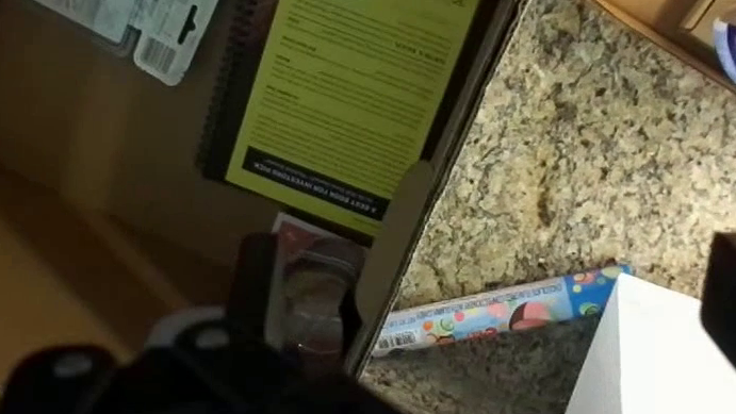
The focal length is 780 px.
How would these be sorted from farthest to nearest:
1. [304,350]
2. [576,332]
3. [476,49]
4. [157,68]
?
[576,332]
[157,68]
[476,49]
[304,350]

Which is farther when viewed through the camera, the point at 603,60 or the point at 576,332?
the point at 576,332

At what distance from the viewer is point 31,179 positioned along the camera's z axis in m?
0.68

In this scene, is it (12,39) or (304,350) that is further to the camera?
(12,39)

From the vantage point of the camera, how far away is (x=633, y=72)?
1.966 ft

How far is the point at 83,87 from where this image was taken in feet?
2.14

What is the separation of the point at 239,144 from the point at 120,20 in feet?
0.45

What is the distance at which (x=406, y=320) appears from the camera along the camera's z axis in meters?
0.65

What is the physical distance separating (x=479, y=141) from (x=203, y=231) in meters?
0.25

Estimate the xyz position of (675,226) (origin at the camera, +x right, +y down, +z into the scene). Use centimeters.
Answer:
(24.6, 1.5, 63.0)

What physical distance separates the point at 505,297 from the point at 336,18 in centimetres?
26.0

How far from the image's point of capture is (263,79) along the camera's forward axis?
59.1 cm

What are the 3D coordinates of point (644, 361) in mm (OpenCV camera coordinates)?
(167, 93, 479)

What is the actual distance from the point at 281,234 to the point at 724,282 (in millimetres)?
518

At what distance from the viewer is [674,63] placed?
1.950 ft

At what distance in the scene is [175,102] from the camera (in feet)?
2.12

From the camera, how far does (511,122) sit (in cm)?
62.1

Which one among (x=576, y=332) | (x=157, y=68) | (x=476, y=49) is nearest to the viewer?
(x=476, y=49)

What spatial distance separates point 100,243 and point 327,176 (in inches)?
7.88

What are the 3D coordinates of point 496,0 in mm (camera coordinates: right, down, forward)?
(90, -146, 548)

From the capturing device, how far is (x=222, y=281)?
0.66m

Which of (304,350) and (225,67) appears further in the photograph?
(225,67)

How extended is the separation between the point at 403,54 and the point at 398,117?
47 millimetres
